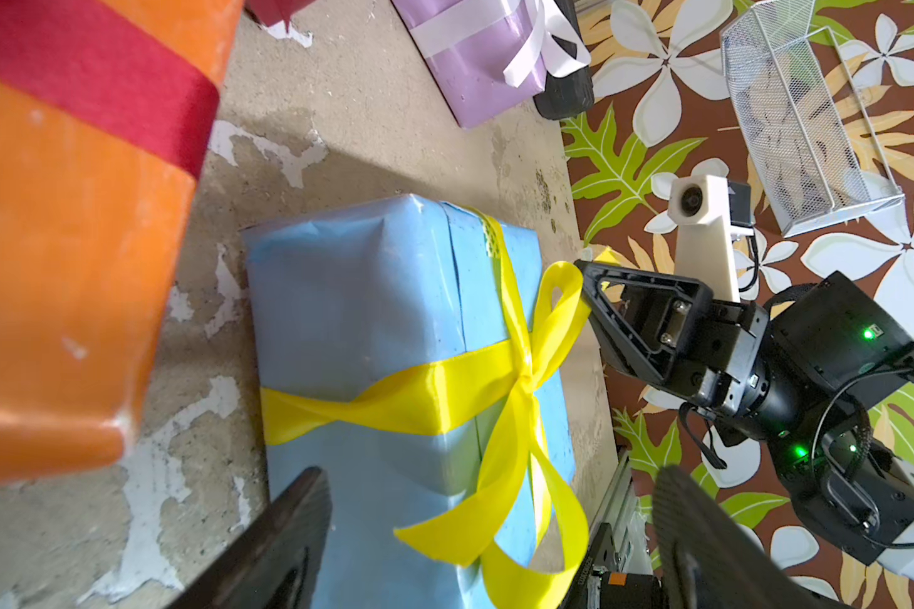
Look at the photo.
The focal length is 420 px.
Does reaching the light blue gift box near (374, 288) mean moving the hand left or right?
Easy: left.

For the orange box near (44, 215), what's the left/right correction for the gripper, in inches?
Estimate: 2.4 inches to the left.

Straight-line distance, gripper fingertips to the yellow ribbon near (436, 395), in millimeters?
Distance is 38 millimeters.

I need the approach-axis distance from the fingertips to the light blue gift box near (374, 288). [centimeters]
5.0 centimeters in the pointing direction.

